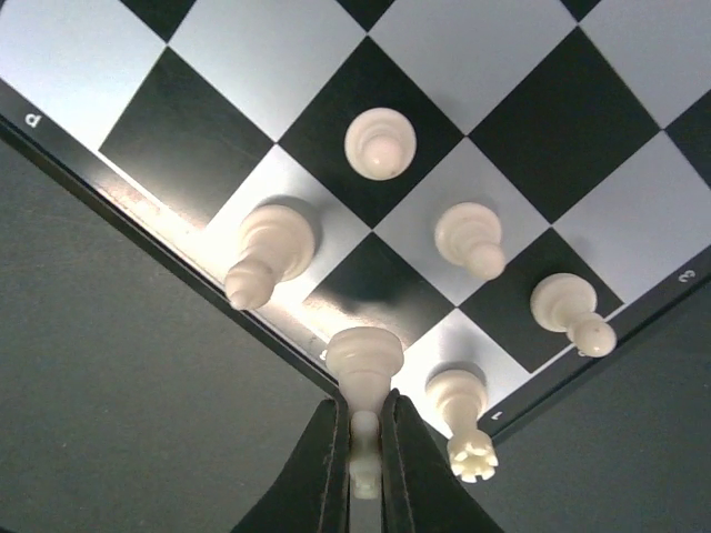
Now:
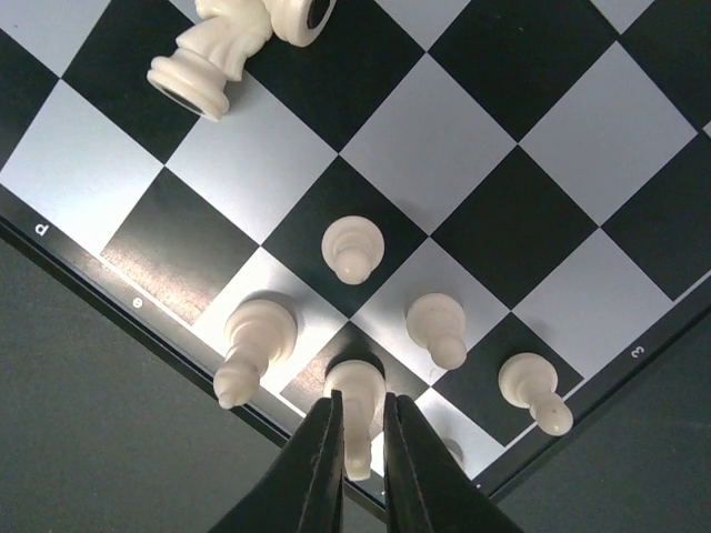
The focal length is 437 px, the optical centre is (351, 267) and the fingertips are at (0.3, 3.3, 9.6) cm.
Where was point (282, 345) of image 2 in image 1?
[299, 253]
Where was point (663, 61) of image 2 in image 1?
out of view
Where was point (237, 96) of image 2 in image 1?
out of view
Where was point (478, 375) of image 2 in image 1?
[508, 296]
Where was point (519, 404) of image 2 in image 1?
[552, 327]
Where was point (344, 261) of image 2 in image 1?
[374, 150]
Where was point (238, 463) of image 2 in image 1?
[249, 384]
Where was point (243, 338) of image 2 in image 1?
[258, 240]
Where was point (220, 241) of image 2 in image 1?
[231, 137]
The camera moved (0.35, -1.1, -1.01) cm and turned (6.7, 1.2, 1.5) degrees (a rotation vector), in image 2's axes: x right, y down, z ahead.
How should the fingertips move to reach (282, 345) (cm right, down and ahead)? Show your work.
Same point in image 1: (299, 253)
Lens distortion: small
Without the rotation = (299, 253) rotated by (-6.7, -1.2, -1.5) degrees = (290, 306)
Shift in y = 306 - 345 = -39 px
Pixels from centre = 306 - 267 = 39 px
Depth = (focal length * move down - pixels from centre * move ahead) / shift = (437 * (-1.1) - 39 * (-1.01)) / (-39) = (-480.7 - (-39.39)) / (-39) = -441.31 / (-39) = 11.3 cm
Right of the camera = (x - centre x) * depth / focal length = (282 - 351) * 11.3 / 437 = -1.8 cm
Down from the camera = (y - centre y) * depth / focal length = (345 - 267) * 11.3 / 437 = 2.0 cm
Offset = (right, down, depth) - fingertips = (-1.8, 2.0, 11.3) - (0.3, 3.3, 9.6) = (-2.1, -1.3, 1.7) cm
Is that point where the fingertips would close? no
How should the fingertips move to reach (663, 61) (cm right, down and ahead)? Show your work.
Same point in image 1: out of view, so can't triangulate
Estimated depth ≈ 10.2 cm
Right of the camera = (x - centre x) * depth / focal length = (663 - 351) * 10.2 / 437 = 7.3 cm
Down from the camera = (y - centre y) * depth / focal length = (61 - 267) * 10.2 / 437 = -4.8 cm
Offset = (right, down, depth) - fingertips = (7.3, -4.8, 10.2) - (0.3, 3.3, 9.6) = (7.0, -8.1, 0.6) cm
Is that point where the fingertips would close? no
